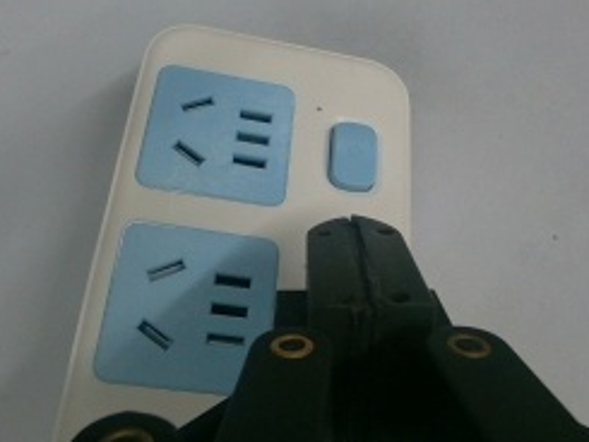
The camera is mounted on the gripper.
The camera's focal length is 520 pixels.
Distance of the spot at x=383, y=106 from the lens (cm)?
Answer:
13.9
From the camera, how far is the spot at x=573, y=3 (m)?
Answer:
0.210
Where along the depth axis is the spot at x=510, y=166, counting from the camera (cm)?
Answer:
17.5
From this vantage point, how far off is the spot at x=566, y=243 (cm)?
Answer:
16.8
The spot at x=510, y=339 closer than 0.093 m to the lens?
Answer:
no
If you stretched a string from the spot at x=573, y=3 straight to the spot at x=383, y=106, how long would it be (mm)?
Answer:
129
